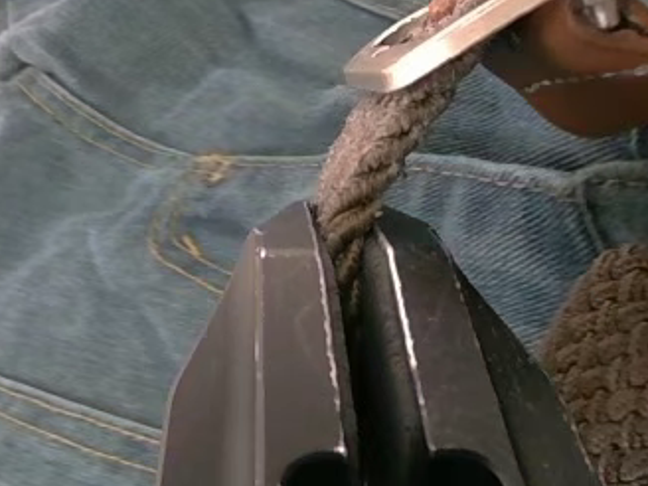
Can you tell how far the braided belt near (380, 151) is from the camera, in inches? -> 3.2 inches
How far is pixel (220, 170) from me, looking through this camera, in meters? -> 0.217 meters
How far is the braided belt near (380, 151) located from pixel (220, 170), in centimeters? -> 13.9 centimeters
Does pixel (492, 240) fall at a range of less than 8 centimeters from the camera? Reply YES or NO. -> NO
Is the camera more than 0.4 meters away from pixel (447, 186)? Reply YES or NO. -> NO
